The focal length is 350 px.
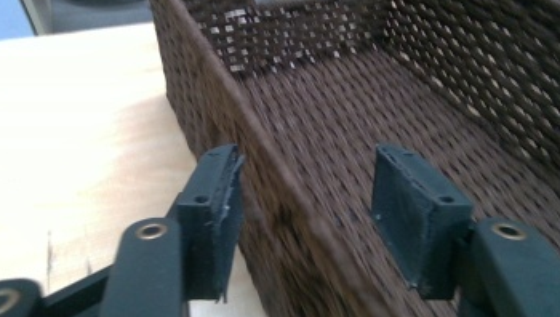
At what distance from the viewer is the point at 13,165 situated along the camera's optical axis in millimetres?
247

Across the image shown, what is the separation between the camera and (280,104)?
0.315 meters

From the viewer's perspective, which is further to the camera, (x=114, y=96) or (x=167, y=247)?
(x=114, y=96)

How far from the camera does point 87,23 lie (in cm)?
153.7

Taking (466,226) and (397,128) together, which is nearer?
(466,226)

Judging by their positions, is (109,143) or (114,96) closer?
(109,143)

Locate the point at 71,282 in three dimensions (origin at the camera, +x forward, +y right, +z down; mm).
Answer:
(195, -119, 71)

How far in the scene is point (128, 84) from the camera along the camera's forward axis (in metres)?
0.331

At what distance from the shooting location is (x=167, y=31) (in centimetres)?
23.2

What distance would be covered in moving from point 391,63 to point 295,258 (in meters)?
0.307

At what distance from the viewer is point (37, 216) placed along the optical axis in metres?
0.221

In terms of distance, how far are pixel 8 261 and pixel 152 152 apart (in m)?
0.114

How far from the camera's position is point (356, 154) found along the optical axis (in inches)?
11.09

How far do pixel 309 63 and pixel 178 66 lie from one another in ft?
0.556

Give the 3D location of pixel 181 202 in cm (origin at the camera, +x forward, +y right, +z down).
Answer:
(7.3, -2.1, 0.9)

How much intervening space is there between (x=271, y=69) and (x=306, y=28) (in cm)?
5.3

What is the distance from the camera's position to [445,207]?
0.076 m

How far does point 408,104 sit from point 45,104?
32.9 cm

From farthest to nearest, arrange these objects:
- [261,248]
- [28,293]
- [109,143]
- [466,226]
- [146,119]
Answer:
[146,119], [109,143], [261,248], [466,226], [28,293]

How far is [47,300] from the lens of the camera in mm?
61

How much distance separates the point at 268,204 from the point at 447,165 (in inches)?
8.16

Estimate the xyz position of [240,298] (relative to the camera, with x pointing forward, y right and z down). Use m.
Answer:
(0.199, -0.022, 0.080)

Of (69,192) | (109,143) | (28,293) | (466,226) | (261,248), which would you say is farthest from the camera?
(109,143)
